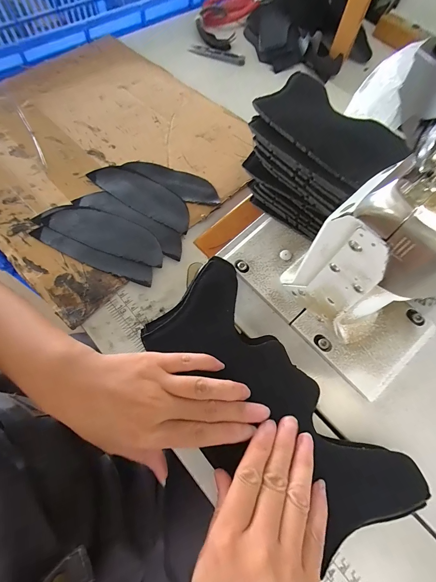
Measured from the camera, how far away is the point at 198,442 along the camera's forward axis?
0.22 m

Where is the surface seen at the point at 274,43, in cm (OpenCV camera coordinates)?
(9.8, -42.8, 49.5)

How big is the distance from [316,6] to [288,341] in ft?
1.88

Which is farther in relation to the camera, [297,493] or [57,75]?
[57,75]

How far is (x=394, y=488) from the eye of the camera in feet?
0.70

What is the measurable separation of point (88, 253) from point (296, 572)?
1.033 feet

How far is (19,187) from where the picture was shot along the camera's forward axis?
34.7 cm

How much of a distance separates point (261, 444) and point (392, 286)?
0.14 meters

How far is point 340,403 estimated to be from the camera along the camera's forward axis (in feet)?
0.88

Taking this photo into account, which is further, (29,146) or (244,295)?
(29,146)

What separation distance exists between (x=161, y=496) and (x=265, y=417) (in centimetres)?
21.2

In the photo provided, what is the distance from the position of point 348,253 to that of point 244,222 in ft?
0.58

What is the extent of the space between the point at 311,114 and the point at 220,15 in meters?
0.44

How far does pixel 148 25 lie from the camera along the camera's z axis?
0.54m

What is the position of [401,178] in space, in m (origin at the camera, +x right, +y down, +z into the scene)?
(0.087, -0.053, 0.136)

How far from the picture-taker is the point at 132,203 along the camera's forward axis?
1.136 feet

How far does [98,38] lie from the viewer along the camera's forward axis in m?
0.51

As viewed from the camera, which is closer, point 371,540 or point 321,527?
point 321,527

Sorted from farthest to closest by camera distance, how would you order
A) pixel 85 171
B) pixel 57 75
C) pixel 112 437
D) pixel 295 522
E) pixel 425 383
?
pixel 57 75 → pixel 85 171 → pixel 425 383 → pixel 112 437 → pixel 295 522

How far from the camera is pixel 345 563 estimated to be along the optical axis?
8.74 inches

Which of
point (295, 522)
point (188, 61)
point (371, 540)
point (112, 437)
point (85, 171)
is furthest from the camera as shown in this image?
point (188, 61)

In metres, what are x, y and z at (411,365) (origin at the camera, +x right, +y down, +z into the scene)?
(0.185, 0.072, 0.274)

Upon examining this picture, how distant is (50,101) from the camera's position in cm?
41.4
